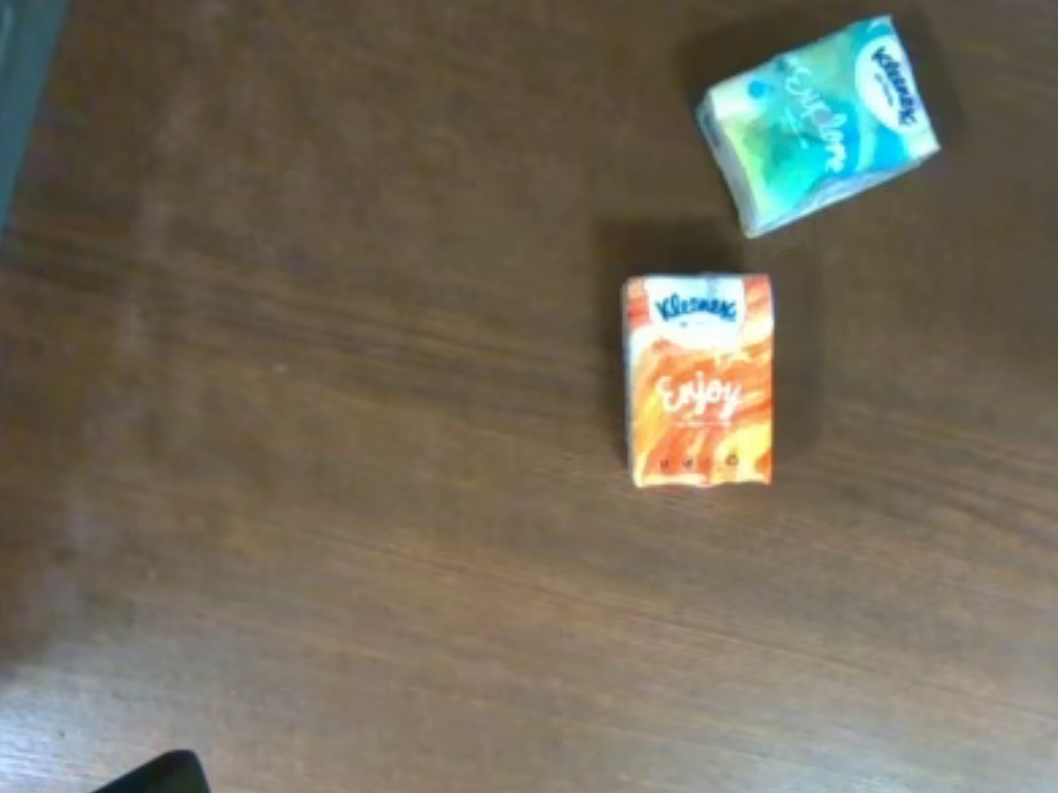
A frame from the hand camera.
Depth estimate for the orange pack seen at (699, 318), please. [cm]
30.8 centimeters from the camera.
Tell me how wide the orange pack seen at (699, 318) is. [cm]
I'd say 5.0 centimeters.
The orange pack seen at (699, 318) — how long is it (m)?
0.073 meters, roughly.
